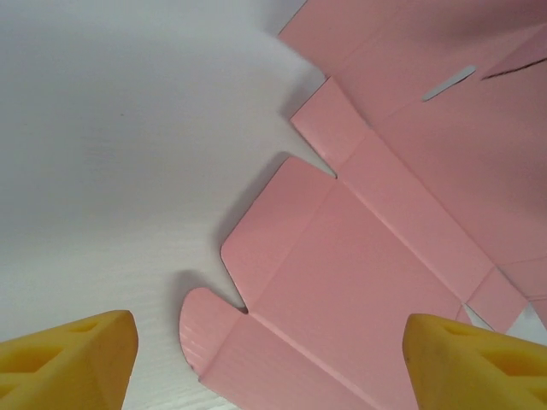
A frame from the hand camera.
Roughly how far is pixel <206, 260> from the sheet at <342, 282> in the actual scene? Just about 9.1 cm.
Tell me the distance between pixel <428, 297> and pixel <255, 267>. roughly 14.2 cm
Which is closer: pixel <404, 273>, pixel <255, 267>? Going with pixel <255, 267>.
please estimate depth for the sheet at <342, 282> Roughly 21.5 cm from the viewpoint.
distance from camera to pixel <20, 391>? 5.5 cm, roughly.
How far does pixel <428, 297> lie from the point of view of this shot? Somewhere near 24.7 cm.
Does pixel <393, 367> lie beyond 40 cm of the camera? no
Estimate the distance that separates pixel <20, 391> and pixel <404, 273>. It comes to 23.1 cm.
